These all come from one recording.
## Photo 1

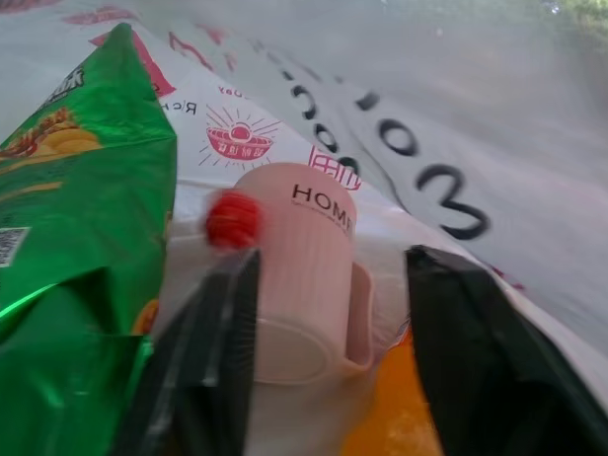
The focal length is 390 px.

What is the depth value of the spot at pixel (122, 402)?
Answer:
around 6.4 cm
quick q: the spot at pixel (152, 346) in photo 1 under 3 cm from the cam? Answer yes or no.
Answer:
no
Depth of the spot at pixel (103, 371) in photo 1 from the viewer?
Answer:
around 6.6 cm
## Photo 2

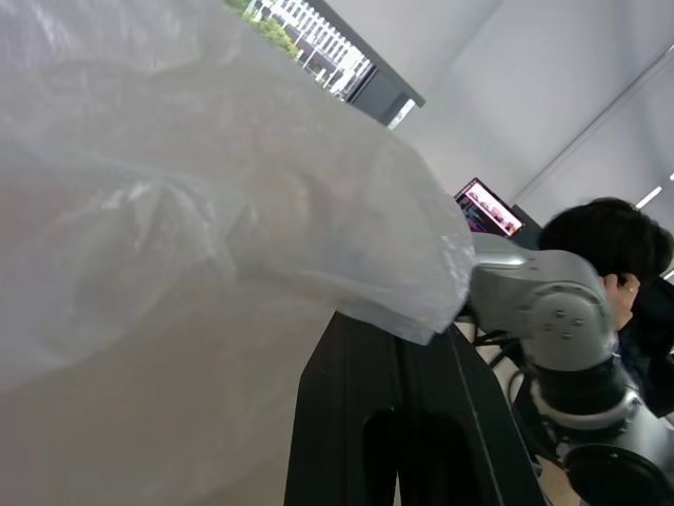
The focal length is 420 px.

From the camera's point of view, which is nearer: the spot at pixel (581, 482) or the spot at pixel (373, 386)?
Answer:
the spot at pixel (373, 386)
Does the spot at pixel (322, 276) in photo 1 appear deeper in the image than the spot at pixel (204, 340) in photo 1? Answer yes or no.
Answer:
yes
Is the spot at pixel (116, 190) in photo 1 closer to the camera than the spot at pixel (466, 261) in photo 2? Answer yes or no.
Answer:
no
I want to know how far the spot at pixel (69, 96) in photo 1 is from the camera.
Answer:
around 14.5 cm
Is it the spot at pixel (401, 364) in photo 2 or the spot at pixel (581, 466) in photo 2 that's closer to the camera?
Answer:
the spot at pixel (401, 364) in photo 2
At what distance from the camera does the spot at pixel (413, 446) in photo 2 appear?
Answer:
around 6.2 cm
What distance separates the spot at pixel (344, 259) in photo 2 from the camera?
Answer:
around 7.7 cm
